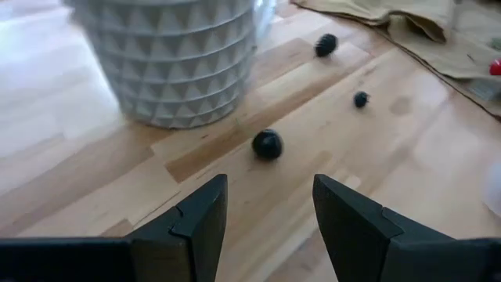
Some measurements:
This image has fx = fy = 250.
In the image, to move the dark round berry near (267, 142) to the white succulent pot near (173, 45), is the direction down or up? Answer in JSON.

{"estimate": "up"}

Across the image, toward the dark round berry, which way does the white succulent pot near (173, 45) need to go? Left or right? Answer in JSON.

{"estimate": "right"}

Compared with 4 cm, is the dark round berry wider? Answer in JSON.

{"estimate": false}

